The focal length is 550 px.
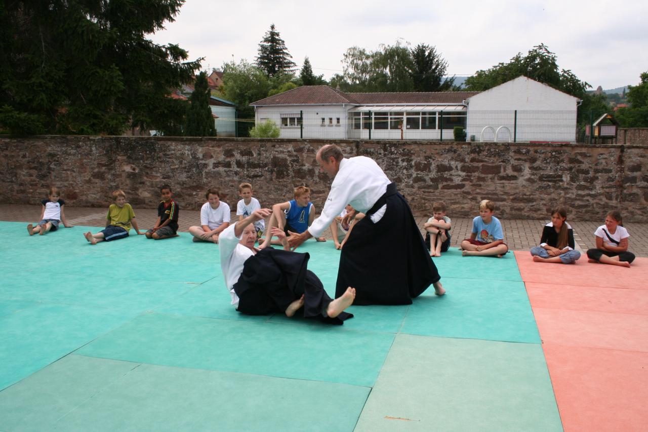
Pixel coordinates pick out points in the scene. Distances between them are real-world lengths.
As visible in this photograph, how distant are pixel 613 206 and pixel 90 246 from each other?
10480 mm

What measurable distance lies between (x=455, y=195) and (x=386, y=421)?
9.81 m

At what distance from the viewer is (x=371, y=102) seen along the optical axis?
47344 mm

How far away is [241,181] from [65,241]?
4.98 m

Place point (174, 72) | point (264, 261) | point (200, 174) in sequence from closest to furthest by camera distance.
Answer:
point (264, 261)
point (200, 174)
point (174, 72)

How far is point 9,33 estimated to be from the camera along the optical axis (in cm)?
1628

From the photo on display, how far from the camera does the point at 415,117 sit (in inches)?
1629

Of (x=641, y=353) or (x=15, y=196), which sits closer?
(x=641, y=353)

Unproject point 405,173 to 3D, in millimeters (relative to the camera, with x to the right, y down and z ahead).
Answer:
(1907, -992, 12891)

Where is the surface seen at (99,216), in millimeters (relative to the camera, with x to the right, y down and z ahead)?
(-5309, 12, 13102)

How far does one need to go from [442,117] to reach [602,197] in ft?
13.7

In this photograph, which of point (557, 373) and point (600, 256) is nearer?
point (557, 373)

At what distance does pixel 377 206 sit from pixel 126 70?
50.7 feet

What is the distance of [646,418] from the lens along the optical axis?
3.36 meters

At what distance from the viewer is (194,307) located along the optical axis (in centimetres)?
580

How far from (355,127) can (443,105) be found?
9.78 metres

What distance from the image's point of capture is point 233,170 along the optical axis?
13914 mm

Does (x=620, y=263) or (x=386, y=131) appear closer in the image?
(x=620, y=263)

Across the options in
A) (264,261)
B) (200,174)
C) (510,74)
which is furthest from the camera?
(510,74)

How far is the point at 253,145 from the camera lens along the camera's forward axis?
45.1ft

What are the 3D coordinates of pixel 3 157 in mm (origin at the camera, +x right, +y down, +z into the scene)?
(-8657, -1572, 14922)

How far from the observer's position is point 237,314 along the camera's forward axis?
556 centimetres

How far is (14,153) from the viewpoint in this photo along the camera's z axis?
14836 millimetres
